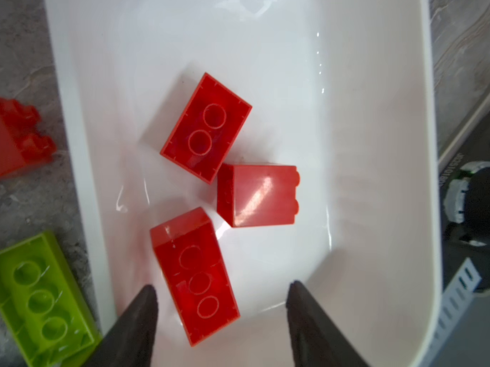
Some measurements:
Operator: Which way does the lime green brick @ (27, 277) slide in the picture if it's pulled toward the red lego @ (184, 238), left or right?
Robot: Right
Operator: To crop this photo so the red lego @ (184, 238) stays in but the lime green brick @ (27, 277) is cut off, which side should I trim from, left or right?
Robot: Left
